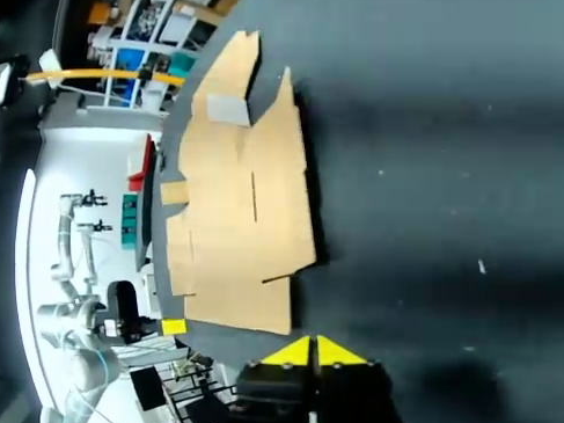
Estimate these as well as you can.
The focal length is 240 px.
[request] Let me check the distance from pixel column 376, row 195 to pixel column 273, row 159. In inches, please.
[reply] It comes to 3.6 inches.
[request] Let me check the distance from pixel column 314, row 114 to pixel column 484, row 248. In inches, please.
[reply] It comes to 5.0 inches.
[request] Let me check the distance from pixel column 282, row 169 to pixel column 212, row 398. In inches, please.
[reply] It comes to 114.0 inches.
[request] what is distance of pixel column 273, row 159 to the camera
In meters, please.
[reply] Around 0.180 meters.
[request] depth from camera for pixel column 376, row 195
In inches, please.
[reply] Roughly 4.4 inches.
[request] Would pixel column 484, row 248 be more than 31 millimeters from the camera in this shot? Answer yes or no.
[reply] yes
